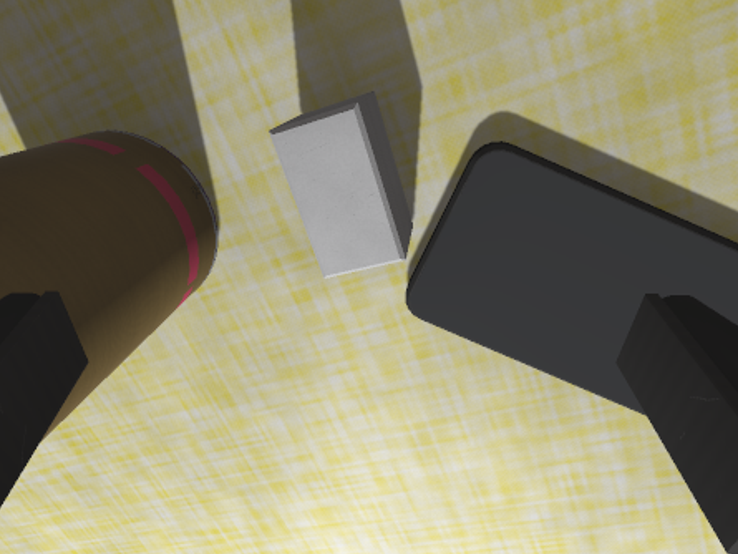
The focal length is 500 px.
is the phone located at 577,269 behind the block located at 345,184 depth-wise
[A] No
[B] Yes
[B]

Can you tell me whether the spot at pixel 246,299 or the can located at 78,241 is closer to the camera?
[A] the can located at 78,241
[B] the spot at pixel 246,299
[A]

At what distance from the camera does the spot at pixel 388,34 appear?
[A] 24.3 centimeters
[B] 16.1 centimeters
[B]

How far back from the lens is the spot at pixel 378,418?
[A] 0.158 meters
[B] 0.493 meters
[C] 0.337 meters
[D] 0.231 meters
[D]

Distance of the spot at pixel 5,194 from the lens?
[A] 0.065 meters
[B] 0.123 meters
[B]

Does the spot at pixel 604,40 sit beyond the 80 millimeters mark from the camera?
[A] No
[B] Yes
[B]

